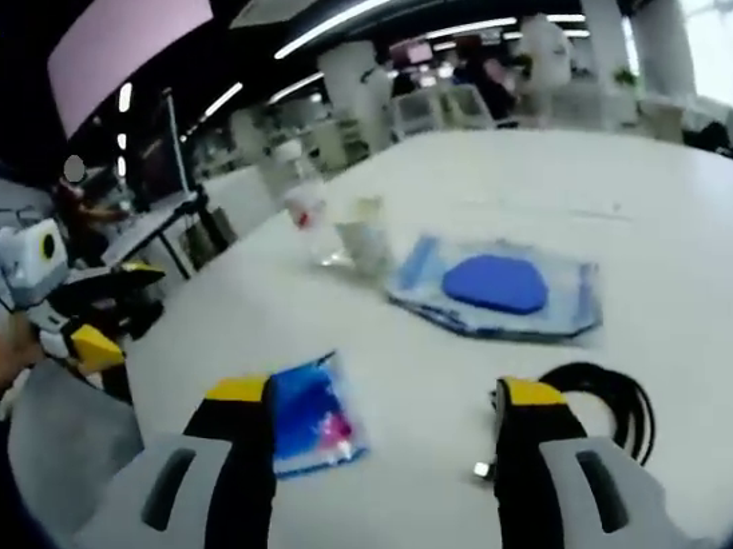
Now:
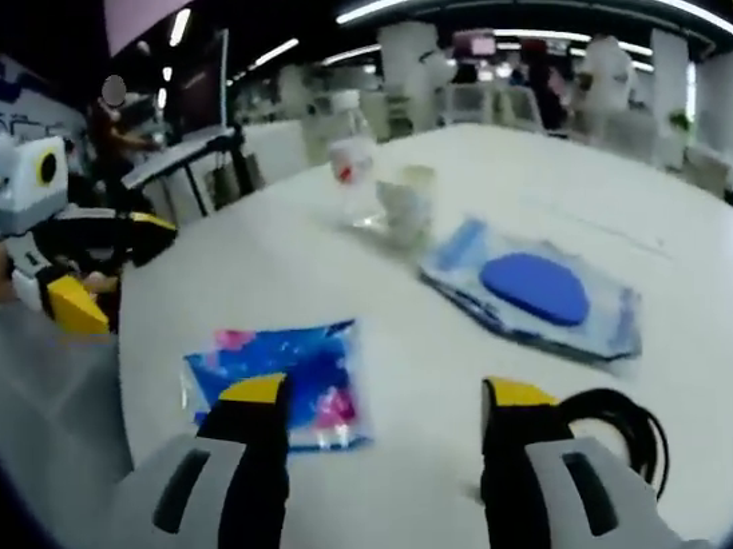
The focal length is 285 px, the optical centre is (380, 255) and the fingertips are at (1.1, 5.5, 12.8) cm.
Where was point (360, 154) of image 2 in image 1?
[312, 199]
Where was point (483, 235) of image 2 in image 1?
[437, 249]
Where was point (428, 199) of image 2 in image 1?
[381, 229]
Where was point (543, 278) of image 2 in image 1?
[501, 274]
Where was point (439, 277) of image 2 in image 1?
[404, 296]
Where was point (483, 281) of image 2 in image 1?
[445, 290]
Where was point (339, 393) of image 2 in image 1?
[334, 416]
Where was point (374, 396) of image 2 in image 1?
[365, 413]
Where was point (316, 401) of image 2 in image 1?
[317, 425]
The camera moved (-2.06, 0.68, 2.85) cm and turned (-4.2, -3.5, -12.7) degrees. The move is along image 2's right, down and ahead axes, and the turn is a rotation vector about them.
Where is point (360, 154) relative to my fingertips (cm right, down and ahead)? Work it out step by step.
Match in image 1: (312, 199)
Lens distortion: small
Without the rotation = (312, 199) rotated by (4.2, 3.5, 12.7) degrees = (345, 166)
Parallax in x = 345 - 360 = -15 px
Pixels from centre = 345 - 380 = -35 px
Depth = (focal length · move right - pixels from centre · move ahead) / parallax = (285 · (-2.06) - (-35) · 2.85) / (-15) = (-587.1 - (-99.75)) / (-15) = -487.35 / (-15) = 32.5 cm
Right of the camera ≈ -2.4 cm
Down from the camera ≈ -12.2 cm
From the fingertips = (right, down, depth) - fingertips = (-2.4, -12.2, 32.5) - (1.1, 5.5, 12.8) = (-3.5, -17.7, 19.7) cm
Would the fingertips close on that exact spot? no
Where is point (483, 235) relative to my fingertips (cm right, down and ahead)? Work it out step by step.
Match in image 1: (437, 249)
Lens distortion: too large to triangulate
Depth ≈ 29.4 cm
Right of the camera ≈ 11.1 cm
Down from the camera ≈ -2.2 cm
From the fingertips = (right, down, depth) - fingertips = (11.1, -2.2, 29.4) - (1.1, 5.5, 12.8) = (10.0, -7.7, 16.6) cm
Would the fingertips close on that exact spot? no
